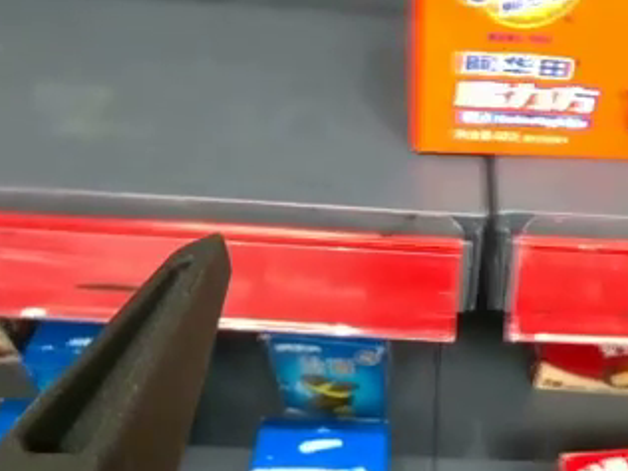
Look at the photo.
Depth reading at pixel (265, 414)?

60.8 centimetres

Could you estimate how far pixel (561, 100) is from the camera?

22.1 centimetres

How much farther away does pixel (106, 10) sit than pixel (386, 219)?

11.3 centimetres

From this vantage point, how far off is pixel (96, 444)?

8.1 centimetres

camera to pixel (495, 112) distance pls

22.8 centimetres

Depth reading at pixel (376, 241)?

22.7 centimetres

